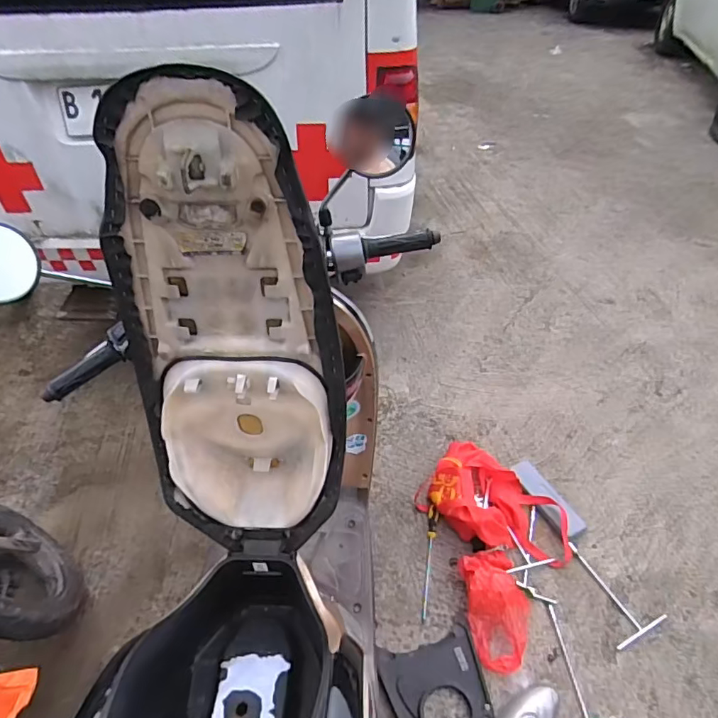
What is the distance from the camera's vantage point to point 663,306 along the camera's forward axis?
2.22 m

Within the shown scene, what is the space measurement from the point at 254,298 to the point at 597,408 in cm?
158.6

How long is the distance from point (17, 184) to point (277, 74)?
0.91 m

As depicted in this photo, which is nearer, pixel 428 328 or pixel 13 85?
pixel 13 85

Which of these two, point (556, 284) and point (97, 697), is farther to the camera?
point (556, 284)

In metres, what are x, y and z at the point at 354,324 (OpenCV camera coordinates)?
(-0.009, -0.069, 1.003)

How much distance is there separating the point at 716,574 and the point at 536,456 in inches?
22.72

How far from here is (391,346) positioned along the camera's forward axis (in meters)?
2.20

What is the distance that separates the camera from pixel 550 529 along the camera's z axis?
1511 mm

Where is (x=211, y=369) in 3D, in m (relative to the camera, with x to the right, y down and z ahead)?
(-0.219, 0.015, 0.746)

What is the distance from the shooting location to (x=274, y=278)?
0.67m

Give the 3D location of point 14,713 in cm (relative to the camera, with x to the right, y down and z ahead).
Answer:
(-69.5, 71.5, 101.4)

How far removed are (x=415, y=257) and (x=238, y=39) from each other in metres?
1.49

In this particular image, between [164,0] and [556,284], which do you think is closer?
[164,0]

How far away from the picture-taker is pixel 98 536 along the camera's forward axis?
5.215 ft

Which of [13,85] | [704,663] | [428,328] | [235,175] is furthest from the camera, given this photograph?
[428,328]

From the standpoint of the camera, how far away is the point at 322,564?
1.20 m

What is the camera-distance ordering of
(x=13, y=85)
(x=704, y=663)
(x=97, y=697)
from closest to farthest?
(x=97, y=697), (x=704, y=663), (x=13, y=85)

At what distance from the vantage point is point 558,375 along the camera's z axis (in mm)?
1989

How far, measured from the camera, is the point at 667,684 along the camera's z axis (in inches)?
49.12

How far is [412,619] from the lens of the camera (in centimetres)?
137.3

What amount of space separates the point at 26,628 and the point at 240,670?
0.65 metres

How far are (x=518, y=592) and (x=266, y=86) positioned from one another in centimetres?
156.6
